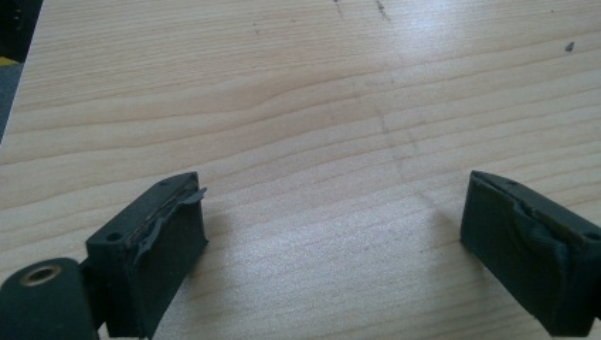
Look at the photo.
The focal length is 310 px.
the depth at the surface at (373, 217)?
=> Around 10.4 centimetres
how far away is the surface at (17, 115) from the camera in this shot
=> Around 12.4 centimetres
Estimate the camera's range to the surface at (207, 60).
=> Around 13.8 centimetres
